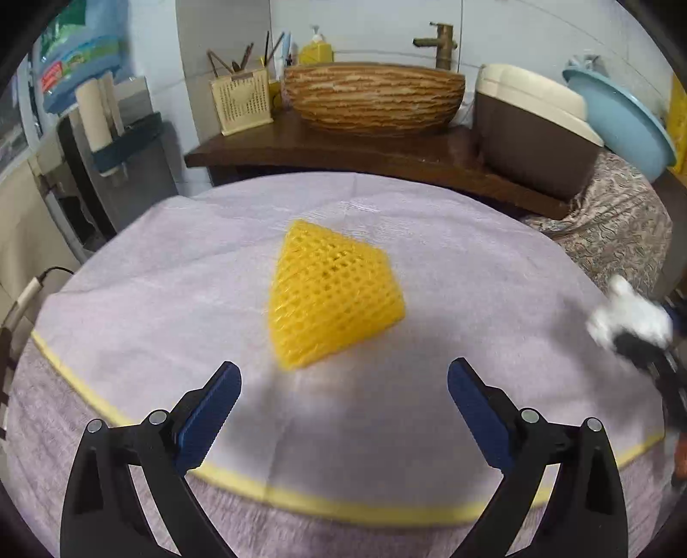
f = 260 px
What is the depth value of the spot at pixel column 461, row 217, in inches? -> 9.9 inches.
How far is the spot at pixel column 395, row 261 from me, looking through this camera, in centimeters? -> 21.2 centimeters.
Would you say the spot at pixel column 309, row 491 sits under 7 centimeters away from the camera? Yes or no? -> No.
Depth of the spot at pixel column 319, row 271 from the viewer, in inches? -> 6.6 inches.
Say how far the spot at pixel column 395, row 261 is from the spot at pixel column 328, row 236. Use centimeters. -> 6.0 centimeters.
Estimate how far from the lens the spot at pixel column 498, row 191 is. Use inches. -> 13.9 inches.
